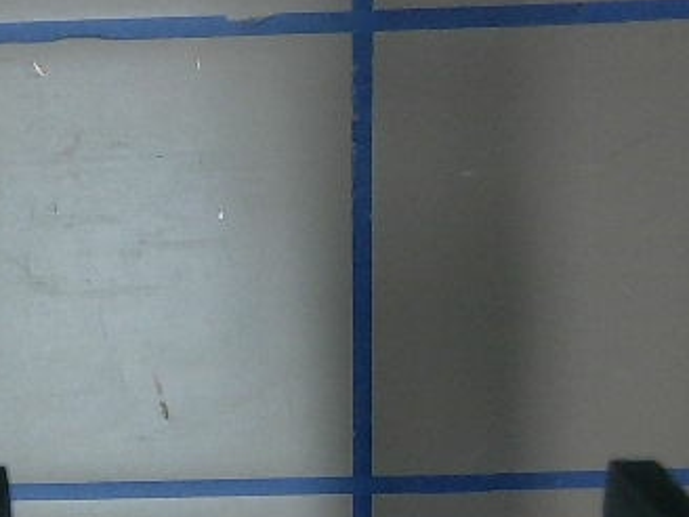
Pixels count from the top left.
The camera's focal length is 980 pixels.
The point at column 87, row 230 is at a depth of 19 in.
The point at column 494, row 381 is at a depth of 20 in.
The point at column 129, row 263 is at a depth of 19 in.
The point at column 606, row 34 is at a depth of 18 in.
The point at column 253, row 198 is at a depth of 19 in.
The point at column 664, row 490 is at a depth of 5 in.
